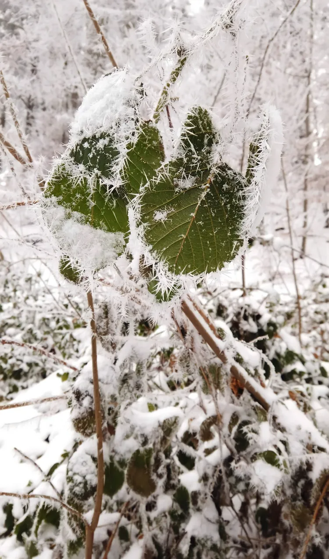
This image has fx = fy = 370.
Prompt: Give me the range from the camera to the clump of snow @ x=108, y=108. (in millimetres)
Response: About 144 millimeters

Prompt: Based on this photo, what's the distance between the clump of snow @ x=108, y=108 and the green leaf @ x=194, y=204? (in millimetres)
Response: About 51 millimeters

Prompt: What is the distance between the camera and the green leaf @ x=194, y=204? (in millimetres)
Response: About 140 millimeters

Prompt: Let me know the depth of pixel x=197, y=177. (in millimetres)
Response: About 143 millimeters

